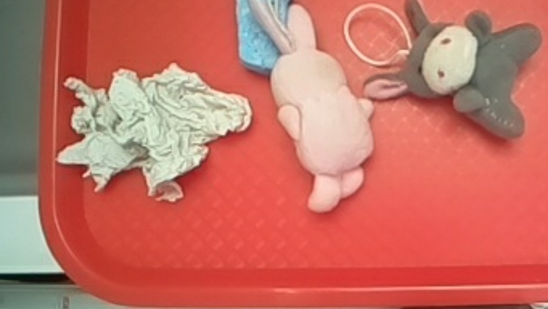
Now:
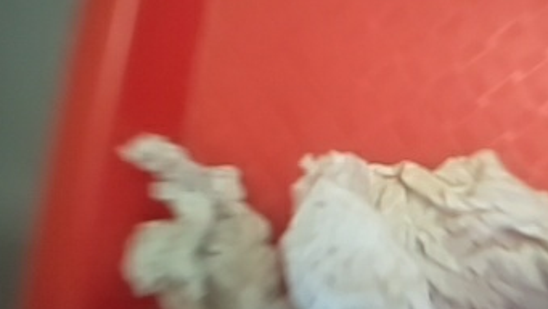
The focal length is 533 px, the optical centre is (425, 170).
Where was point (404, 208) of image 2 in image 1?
[155, 89]
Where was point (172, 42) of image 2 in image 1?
[70, 48]
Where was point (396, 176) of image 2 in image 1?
[153, 79]
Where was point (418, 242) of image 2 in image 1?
[160, 98]
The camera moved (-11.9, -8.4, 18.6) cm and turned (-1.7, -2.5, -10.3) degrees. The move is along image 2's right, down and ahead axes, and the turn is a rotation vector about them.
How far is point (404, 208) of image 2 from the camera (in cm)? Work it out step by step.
In image 1: (155, 89)
Lens distortion: too large to triangulate
Estimated depth ≈ 10.2 cm
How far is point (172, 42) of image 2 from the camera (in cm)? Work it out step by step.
In image 1: (70, 48)
Lens distortion: too large to triangulate
Estimated depth ≈ 10.5 cm
